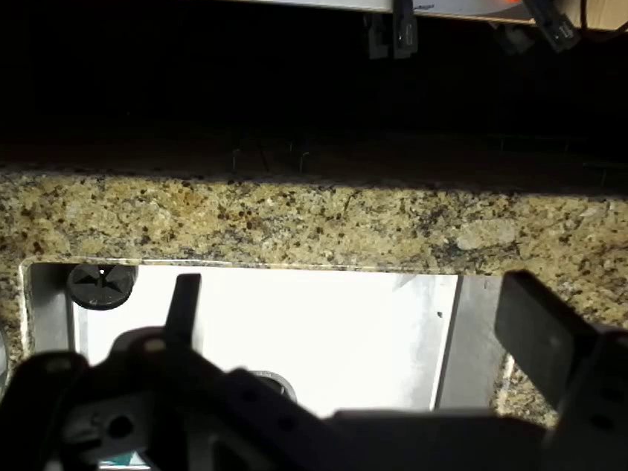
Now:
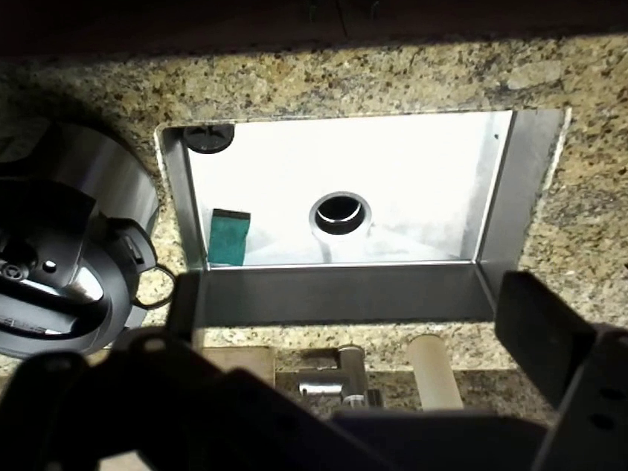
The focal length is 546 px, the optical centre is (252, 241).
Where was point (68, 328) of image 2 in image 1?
out of view
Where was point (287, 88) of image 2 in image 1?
[196, 225]
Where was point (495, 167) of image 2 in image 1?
[440, 352]
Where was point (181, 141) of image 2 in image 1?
[65, 291]
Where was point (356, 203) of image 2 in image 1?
[279, 386]
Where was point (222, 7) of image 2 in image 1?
[134, 143]
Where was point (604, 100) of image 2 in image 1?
[565, 270]
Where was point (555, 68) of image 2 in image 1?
[508, 228]
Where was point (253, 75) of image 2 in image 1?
[154, 204]
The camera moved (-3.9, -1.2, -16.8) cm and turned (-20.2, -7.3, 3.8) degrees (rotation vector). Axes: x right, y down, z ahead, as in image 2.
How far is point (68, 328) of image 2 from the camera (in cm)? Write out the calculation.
Match in image 1: out of view, so can't triangulate
Estimated depth ≈ 55.9 cm
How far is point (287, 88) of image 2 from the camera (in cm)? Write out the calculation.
Match in image 1: (196, 225)
Lens distortion: small
Without the rotation = (196, 225) rotated by (20.2, 7.3, -3.8) degrees = (257, 24)
Disparity in y = 24 − 88 = -64 px
Pixels from centre = 24 − 241 = -217 px
Depth = (focal length × move down − pixels from centre × move ahead) / disparity = (546 × (-1.2) − (-217) × (-16.8)) / (-64) = (-655.2 − 3645.6) / (-64) = -4300.8 / (-64) = 67.2 cm
